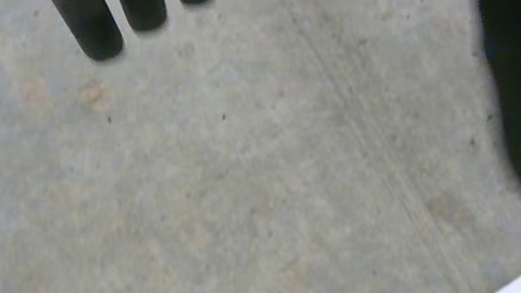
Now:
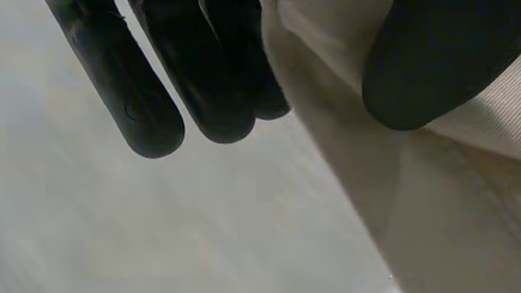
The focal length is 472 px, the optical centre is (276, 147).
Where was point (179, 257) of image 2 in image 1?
[135, 279]
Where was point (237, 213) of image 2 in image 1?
[210, 235]
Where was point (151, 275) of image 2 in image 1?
out of view
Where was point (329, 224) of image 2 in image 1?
[318, 260]
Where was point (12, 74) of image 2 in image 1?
out of view
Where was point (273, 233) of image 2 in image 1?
[250, 264]
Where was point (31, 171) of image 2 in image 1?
out of view
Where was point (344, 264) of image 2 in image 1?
out of view
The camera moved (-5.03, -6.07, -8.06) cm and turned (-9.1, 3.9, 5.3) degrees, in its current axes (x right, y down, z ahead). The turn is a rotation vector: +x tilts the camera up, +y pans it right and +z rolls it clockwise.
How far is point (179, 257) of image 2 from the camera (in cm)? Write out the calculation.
Match in image 1: (135, 279)
Lens distortion: small
With the camera's turn undone = (135, 279) rotated by (9.1, -3.9, -5.3) degrees = (114, 217)
Shift in x = 114 - 179 = -65 px
Pixels from centre = 114 - 276 = -162 px
Depth = (focal length · move right - pixels from centre · move ahead) / shift = (472 · (-5.03) - (-162) · (-8.06)) / (-65) = (-2374.16 - 1305.72) / (-65) = -3679.88 / (-65) = 56.6 cm
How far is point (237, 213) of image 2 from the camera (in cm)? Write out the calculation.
Match in image 1: (210, 235)
Lens distortion: small
With the camera's turn undone = (210, 235) rotated by (9.1, -3.9, -5.3) degrees = (183, 167)
Shift in x = 183 - 237 = -54 px
Pixels from centre = 183 - 276 = -93 px
Depth = (focal length · move right - pixels from centre · move ahead) / shift = (472 · (-5.03) - (-93) · (-8.06)) / (-54) = (-2374.16 - 749.58) / (-54) = -3123.74 / (-54) = 57.8 cm
